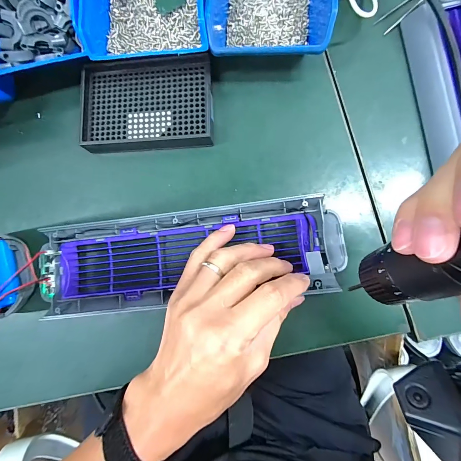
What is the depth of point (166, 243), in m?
0.246
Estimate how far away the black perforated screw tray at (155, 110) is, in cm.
29.2
